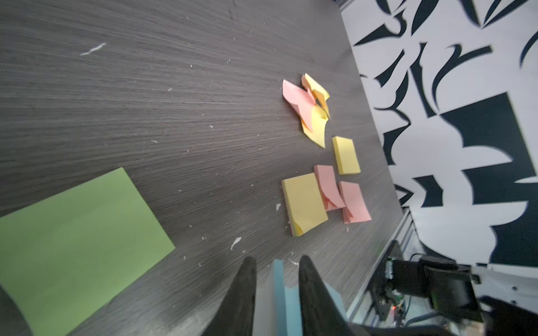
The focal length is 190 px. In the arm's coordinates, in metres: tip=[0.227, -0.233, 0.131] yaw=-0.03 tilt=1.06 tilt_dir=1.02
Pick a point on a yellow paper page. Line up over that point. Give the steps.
Yellow paper page: pixel (344, 147)
Where the gripper would land: (192, 256)
Offset right in the image ≈ 0.294 m
Offset up in the image ≈ 0.195 m
Image right, in the arm's axes = (cos(yaw), sin(yaw)) = (cos(-0.03), sin(-0.03)) = (1.000, -0.030)
Image up, in the arm's axes = (-sin(yaw), cos(yaw)) = (0.030, 1.000)
Move = offset right × image right + offset up × image up = 0.294 × (1.000, -0.030) + 0.195 × (0.030, 1.000) = (0.300, 0.186) m
New position = tip + move = (0.227, -0.233) + (0.300, 0.186) = (0.527, -0.047) m
Length of the move = √(0.300² + 0.186²) = 0.353 m
Lined up to begin with (within 0.02 m)? 0.353 ≥ 0.02, so no
